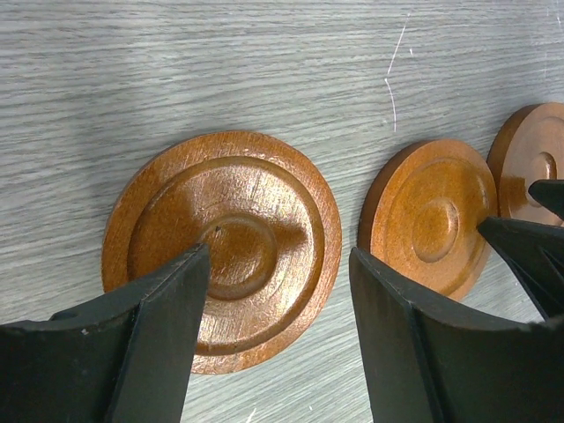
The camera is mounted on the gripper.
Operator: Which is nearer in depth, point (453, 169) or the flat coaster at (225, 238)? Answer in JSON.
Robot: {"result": "flat coaster at (225, 238)"}
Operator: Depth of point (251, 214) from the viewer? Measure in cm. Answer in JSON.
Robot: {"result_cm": 15.0}
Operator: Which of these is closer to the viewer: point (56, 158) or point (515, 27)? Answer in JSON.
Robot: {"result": "point (56, 158)"}
